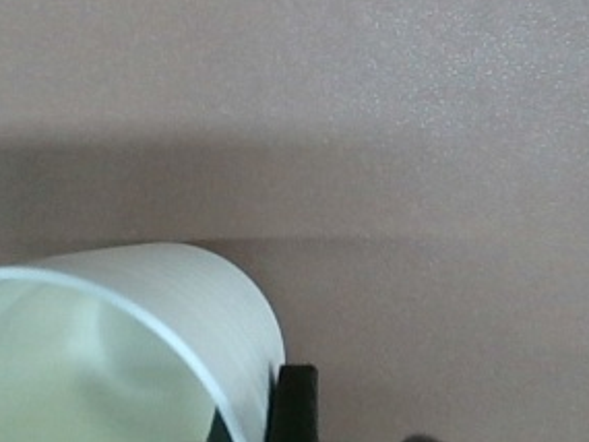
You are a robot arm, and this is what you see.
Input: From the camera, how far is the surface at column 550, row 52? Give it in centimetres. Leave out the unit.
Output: 19.6
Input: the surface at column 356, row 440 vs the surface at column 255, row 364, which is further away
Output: surface at column 356, row 440
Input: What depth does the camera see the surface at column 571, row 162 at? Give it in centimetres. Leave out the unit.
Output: 19.9
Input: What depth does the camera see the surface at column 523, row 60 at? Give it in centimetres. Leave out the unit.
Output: 19.6
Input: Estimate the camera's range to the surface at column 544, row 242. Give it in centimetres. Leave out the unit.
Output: 20.2
